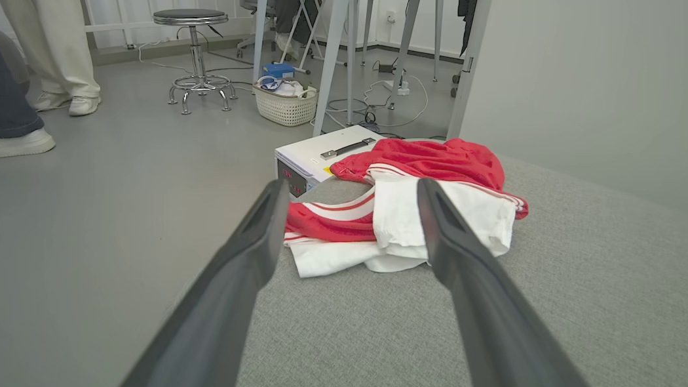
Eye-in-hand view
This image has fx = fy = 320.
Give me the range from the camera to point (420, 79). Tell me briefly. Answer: Maybe 229.0 cm.
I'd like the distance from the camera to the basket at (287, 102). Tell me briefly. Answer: Somewhere near 137.6 cm.
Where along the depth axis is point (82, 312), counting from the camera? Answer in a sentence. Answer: It's roughly 67.0 cm from the lens.
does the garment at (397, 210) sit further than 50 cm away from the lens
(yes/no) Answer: no
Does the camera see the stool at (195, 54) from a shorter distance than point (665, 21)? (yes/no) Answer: no
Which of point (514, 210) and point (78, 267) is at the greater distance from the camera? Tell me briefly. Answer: Probably point (78, 267).
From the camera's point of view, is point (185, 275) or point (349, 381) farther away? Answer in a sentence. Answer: My answer is point (185, 275).
